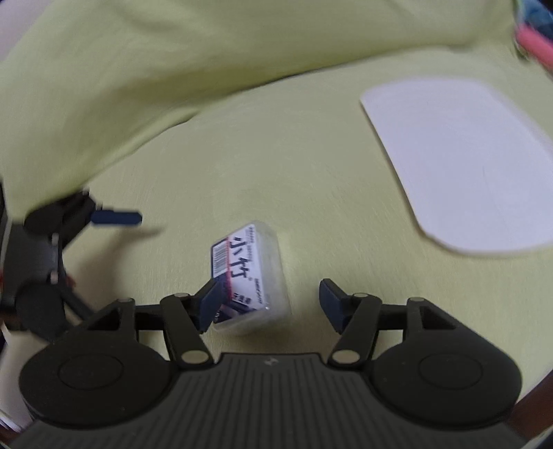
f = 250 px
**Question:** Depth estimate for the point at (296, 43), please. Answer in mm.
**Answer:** Maybe 417 mm.

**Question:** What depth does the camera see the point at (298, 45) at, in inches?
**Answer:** Estimated at 16.6 in.

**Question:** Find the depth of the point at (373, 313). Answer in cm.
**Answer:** Looks like 8.1 cm.

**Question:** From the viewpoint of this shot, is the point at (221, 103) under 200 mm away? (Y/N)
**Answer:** N

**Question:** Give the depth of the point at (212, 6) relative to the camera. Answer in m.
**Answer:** Approximately 0.348 m.

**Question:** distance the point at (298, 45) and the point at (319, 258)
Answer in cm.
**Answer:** Close to 43.2 cm.

